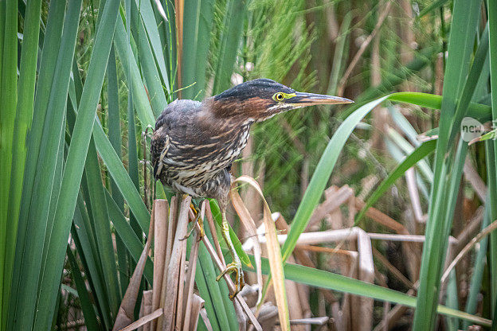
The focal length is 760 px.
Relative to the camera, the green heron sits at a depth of 0.577 metres.
